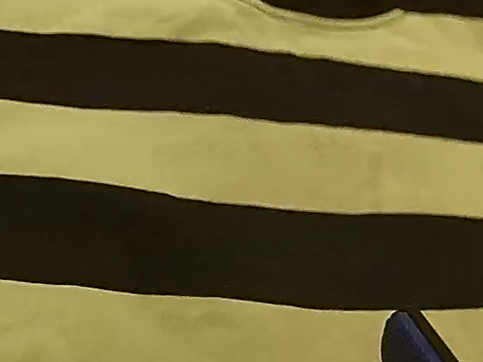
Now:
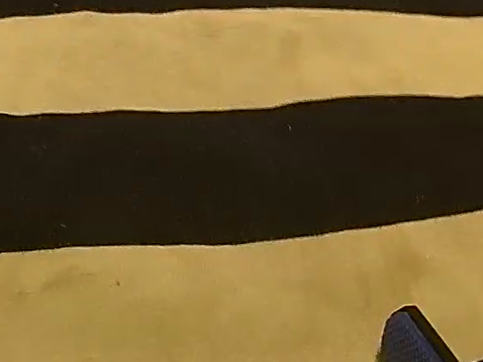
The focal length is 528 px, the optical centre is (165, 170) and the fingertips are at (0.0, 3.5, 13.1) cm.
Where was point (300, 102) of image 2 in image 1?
[374, 213]
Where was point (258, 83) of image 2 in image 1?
[348, 194]
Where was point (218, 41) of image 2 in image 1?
[322, 154]
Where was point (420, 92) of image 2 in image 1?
[461, 213]
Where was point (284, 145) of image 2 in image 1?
[358, 245]
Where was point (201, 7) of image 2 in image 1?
[313, 122]
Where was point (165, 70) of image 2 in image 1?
[283, 175]
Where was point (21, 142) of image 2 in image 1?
[176, 219]
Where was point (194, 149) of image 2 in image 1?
[296, 239]
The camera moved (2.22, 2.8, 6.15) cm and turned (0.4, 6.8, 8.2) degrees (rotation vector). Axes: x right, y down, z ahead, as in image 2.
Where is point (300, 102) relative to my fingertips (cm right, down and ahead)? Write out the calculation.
In image 1: (374, 213)
Lens distortion: noticeable, but triangulation still works here
Without the rotation = (374, 213) rotated by (-0.4, -6.8, -8.2) degrees = (309, 190)
Disparity in y = 190 − 102 = 88 px
Pixels from centre = 190 − 170 = 20 px
Depth = (focal length × move down − pixels from centre × move ahead) / disparity = (528 × 2.8 − 20 × 6.15) / 88 = (1478.4 − 123) / 88 = 1355.4 / 88 = 15.4 cm
Right of the camera ≈ 4.1 cm
Down from the camera ≈ -2.1 cm
From the fingertips = (right, down, depth) − fingertips = (4.1, -2.1, 15.4) − (0.0, 3.5, 13.1) = (4.1, -5.6, 2.3) cm
Is that point where the fingertips would close? no
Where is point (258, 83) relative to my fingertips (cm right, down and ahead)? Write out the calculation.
In image 1: (348, 194)
Lens distortion: small
Without the rotation = (348, 194) rotated by (-0.4, -6.8, -8.2) degrees = (282, 176)
Disparity in y = 176 − 83 = 93 px
Pixels from centre = 176 − 170 = 6 px
Depth = (focal length × move down − pixels from centre × move ahead) / disparity = (528 × 2.8 − 6 × 6.15) / 93 = (1478.4 − 36.9) / 93 = 1441.5 / 93 = 15.5 cm
Right of the camera = (x − centre x) × depth / focal length = (258 − 165) × 15.5 / 528 = 2.7 cm
Down from the camera = (y − centre y) × depth / focal length = (83 − 170) × 15.5 / 528 = -2.6 cm
From the fingertips = (right, down, depth) − fingertips = (2.7, -2.6, 15.5) − (0.0, 3.5, 13.1) = (2.7, -6.1, 2.4) cm
Is that point where the fingertips would close? no
